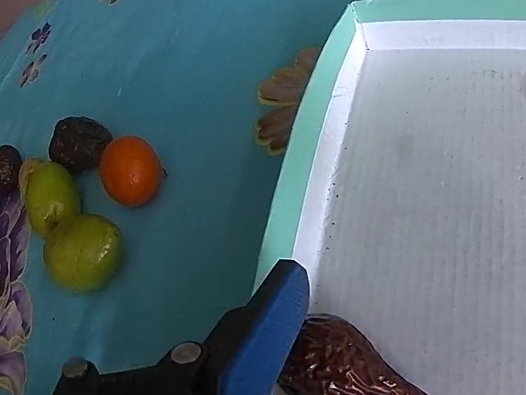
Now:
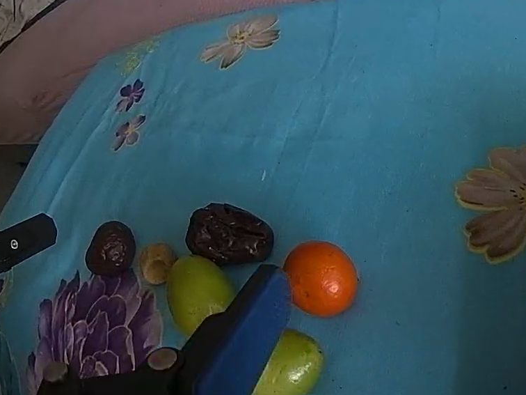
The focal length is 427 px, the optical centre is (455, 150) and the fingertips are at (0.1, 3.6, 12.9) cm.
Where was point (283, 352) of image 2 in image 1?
[81, 232]
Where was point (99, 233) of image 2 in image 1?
out of view
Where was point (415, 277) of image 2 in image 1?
[207, 169]
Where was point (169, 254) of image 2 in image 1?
[40, 167]
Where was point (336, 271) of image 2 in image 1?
[139, 162]
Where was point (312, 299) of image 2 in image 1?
[118, 188]
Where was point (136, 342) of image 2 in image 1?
[12, 248]
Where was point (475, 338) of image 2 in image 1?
[242, 226]
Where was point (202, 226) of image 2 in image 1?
[58, 135]
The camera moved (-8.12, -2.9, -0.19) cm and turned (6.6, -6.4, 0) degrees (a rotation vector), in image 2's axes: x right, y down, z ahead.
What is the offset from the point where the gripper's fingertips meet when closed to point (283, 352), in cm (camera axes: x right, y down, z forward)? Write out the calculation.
In image 1: (81, 232)
Lens distortion: too large to triangulate
Estimated depth ~ 15.1 cm
Right of the camera ~ -7.1 cm
Down from the camera ~ 8.3 cm
From the fingertips = (right, down, depth) - fingertips = (-7.1, 8.3, 15.1) - (0.1, 3.6, 12.9) = (-7.2, 4.7, 2.2) cm
Between the fingers? no
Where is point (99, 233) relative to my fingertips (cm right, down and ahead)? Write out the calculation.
In image 1: out of view, so can't triangulate
Estimated depth ~ 20.5 cm
Right of the camera ~ -23.6 cm
Down from the camera ~ 5.5 cm
From the fingertips = (right, down, depth) - fingertips = (-23.6, 5.5, 20.5) - (0.1, 3.6, 12.9) = (-23.7, 1.9, 7.6) cm
Between the fingers? no
